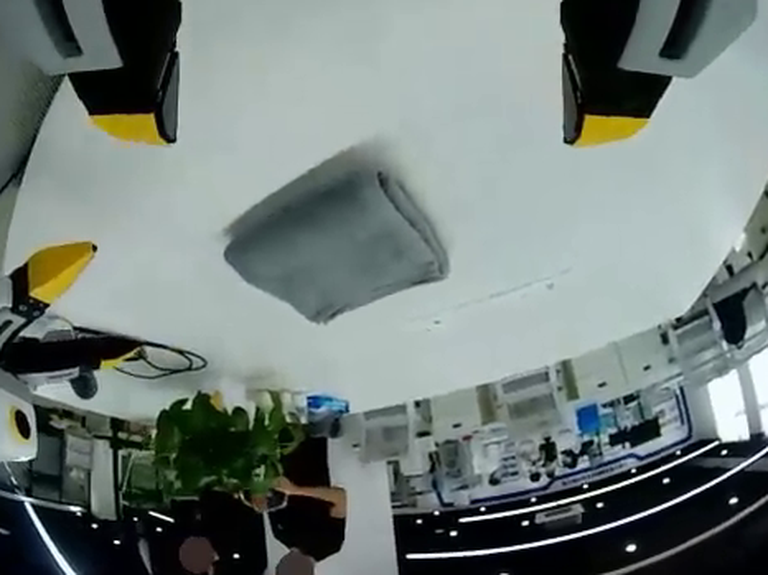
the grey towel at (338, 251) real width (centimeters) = 19.6
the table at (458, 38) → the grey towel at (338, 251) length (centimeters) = 21.7
